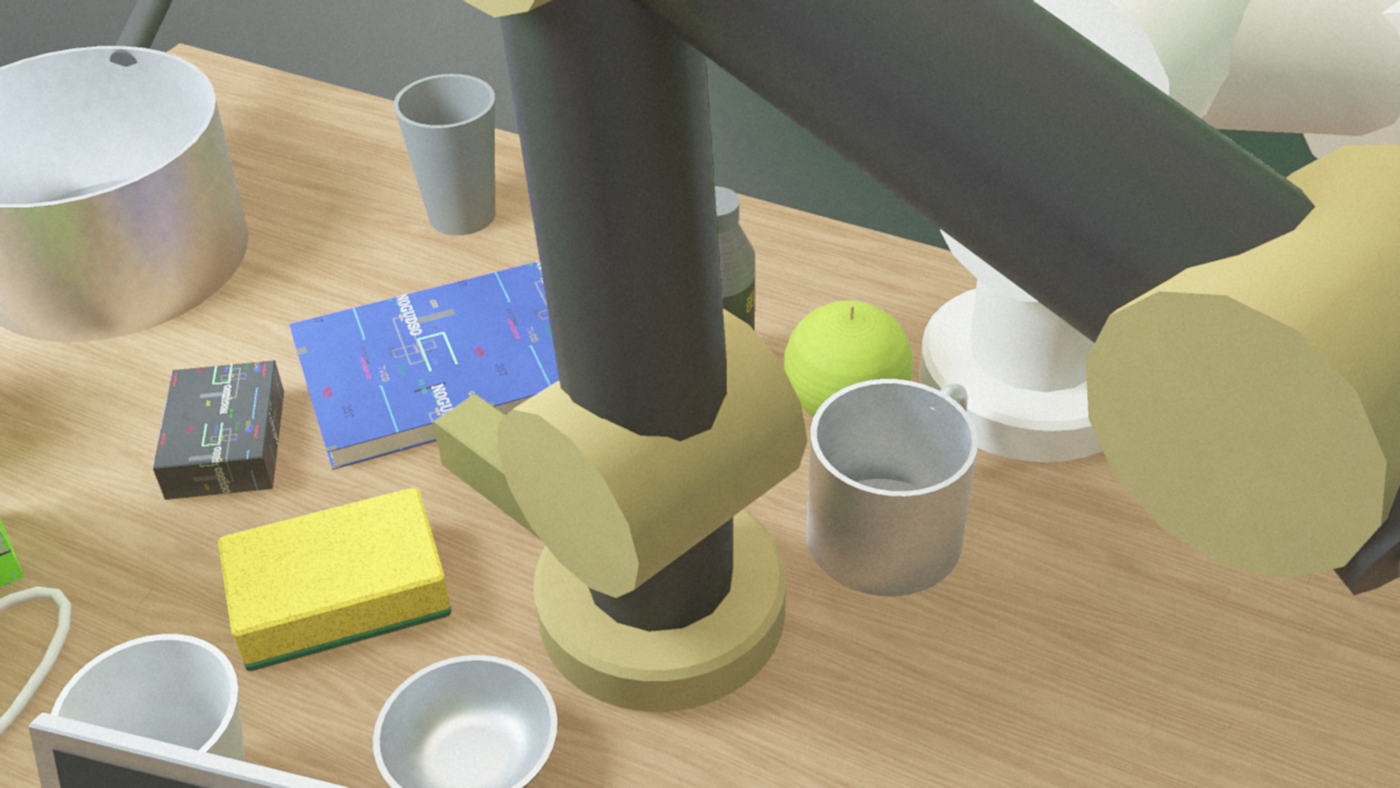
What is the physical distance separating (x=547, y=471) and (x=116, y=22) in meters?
2.343

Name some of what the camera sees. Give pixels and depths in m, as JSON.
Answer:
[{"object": "sponge", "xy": [332, 579], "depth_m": 0.806}, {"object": "mug", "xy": [890, 456], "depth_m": 0.883}]

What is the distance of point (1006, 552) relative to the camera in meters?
0.857

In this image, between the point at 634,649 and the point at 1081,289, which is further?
the point at 634,649

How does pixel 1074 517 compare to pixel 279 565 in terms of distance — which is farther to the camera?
pixel 1074 517

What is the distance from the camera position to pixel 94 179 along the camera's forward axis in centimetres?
113.9

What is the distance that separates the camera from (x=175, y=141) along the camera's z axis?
111.9 cm

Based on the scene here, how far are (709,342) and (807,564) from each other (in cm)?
22.8

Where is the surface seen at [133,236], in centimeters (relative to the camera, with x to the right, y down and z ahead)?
(-37.3, -10.4, 97.1)

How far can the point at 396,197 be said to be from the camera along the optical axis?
112.9cm

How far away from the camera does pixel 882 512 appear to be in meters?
0.788

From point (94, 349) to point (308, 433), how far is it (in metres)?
0.183

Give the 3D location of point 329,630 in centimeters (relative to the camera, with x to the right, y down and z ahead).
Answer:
(-20.2, 12.9, 80.3)

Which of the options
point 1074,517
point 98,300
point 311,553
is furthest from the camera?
point 98,300

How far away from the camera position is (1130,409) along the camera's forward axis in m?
0.494

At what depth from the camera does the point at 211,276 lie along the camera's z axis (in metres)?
1.038

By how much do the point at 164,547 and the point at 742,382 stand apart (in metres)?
0.386

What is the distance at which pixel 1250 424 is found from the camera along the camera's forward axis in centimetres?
45.9
